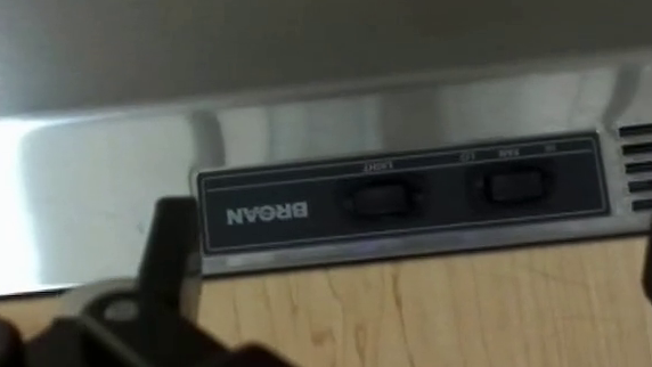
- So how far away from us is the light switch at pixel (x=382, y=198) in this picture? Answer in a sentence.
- The camera is 30.0 centimeters from the light switch at pixel (x=382, y=198).
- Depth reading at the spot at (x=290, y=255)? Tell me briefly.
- Somewhere near 29.9 centimeters.
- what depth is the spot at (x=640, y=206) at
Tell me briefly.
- Somewhere near 29.9 centimeters.
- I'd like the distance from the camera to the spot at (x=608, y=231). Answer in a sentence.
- The spot at (x=608, y=231) sits about 29.9 centimeters away.
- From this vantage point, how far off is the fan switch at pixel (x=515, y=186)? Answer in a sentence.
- The fan switch at pixel (x=515, y=186) sits about 29.7 centimeters away.
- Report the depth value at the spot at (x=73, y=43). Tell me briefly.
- Roughly 26.7 centimeters.
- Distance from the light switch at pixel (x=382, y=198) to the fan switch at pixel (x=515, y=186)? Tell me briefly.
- Close to 4.6 centimeters.
